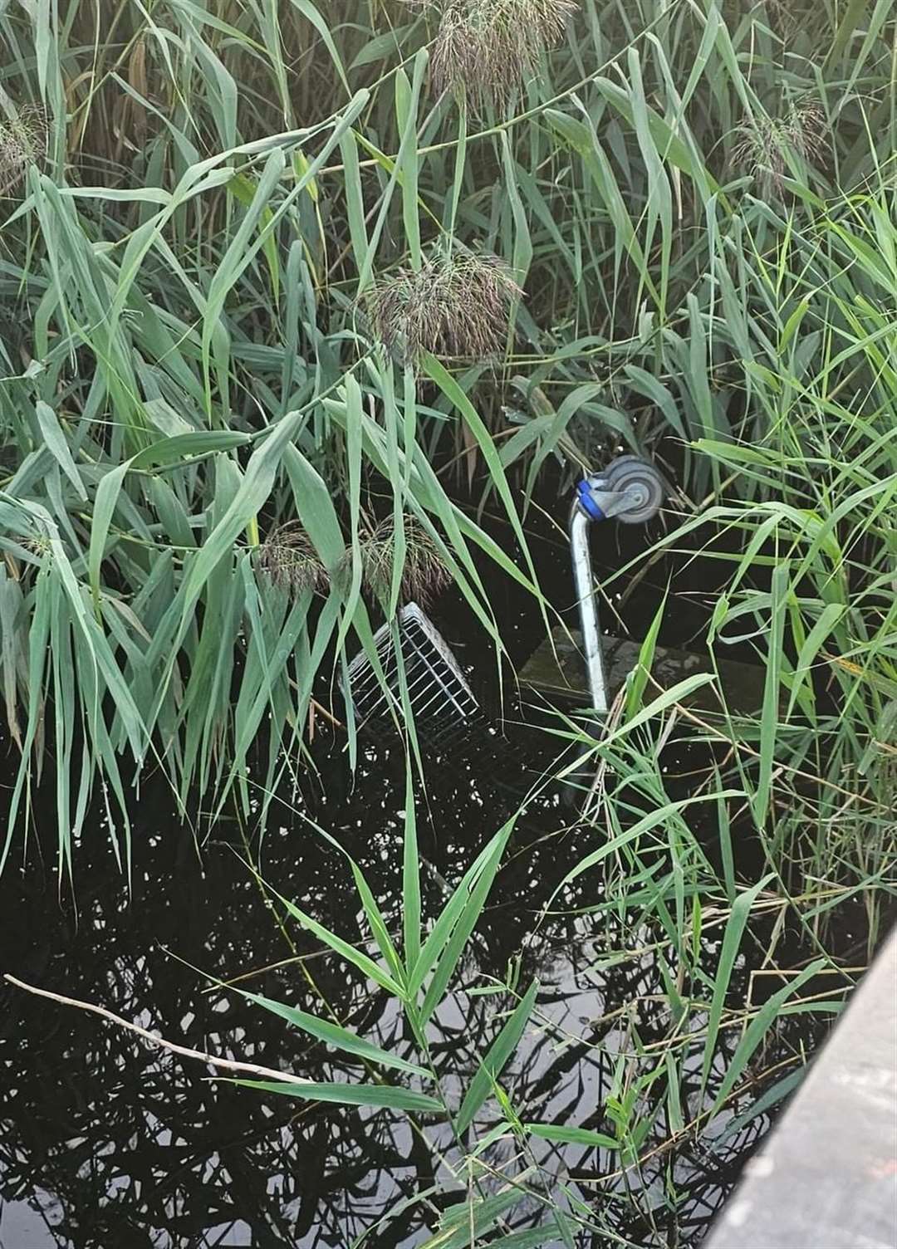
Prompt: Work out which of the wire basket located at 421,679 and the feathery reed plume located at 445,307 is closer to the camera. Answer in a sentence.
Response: Between the feathery reed plume located at 445,307 and the wire basket located at 421,679, the nearer to the camera turns out to be the feathery reed plume.

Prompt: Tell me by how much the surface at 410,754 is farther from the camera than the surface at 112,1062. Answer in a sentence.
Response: The surface at 410,754 sits deeper in the scene than the surface at 112,1062, by 64 cm.

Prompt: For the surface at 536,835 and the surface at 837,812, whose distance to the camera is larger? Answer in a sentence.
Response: Of the surface at 536,835 and the surface at 837,812, the one with the larger depth is the surface at 536,835.

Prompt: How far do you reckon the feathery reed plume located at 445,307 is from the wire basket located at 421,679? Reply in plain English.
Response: Straight-line distance, the feathery reed plume located at 445,307 to the wire basket located at 421,679: 125 cm.

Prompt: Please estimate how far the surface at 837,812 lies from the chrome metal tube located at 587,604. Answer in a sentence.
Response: The direct distance between the surface at 837,812 and the chrome metal tube located at 587,604 works out to 72 cm.

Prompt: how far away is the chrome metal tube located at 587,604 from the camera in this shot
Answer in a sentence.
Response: The estimated depth of the chrome metal tube located at 587,604 from the camera is 371 cm.

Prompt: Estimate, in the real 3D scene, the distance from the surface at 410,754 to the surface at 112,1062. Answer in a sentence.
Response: The Euclidean distance from the surface at 410,754 to the surface at 112,1062 measures 94 cm.

